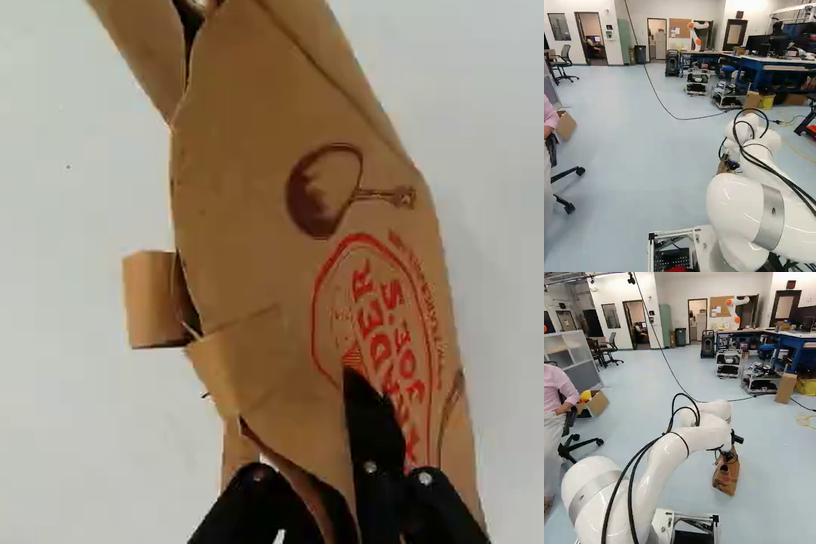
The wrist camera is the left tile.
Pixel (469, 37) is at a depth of 16 inches.
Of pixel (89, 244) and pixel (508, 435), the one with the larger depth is pixel (89, 244).
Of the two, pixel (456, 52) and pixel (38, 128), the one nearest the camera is pixel (456, 52).
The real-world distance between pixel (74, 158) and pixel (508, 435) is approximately 23 inches.
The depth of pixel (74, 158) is 19 inches.
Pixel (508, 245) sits 15 inches from the camera.
